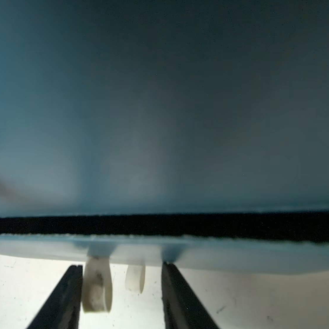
Estimate the camera's range to the surface at (328, 297). (in millimeters) Answer in a sentence.
Answer: Looking through the camera, the surface at (328, 297) is about 176mm away.
what is distance of the surface at (115, 301) to the camera
(in millimeters) Answer in a sentence.
Answer: Looking through the camera, the surface at (115, 301) is about 188mm away.
Say the depth of the surface at (26, 268). (in millimeters) Answer in a sentence.
Answer: The z-distance from the camera to the surface at (26, 268) is 213mm.
How much larger is the depth of the surface at (324, 273) than that of the surface at (2, 161), in millimeters? Answer in a sentence.
Answer: Taking the surface at (2, 161) as the reference, the surface at (324, 273) is farther away by 142mm.
360mm — is the surface at (32, 276) closer than that to the camera?
Answer: Yes
Find the distance between the surface at (25, 324) and the camera. (in millimeters) Answer in a sentence.
Answer: The surface at (25, 324) lies at roughly 187mm from the camera.
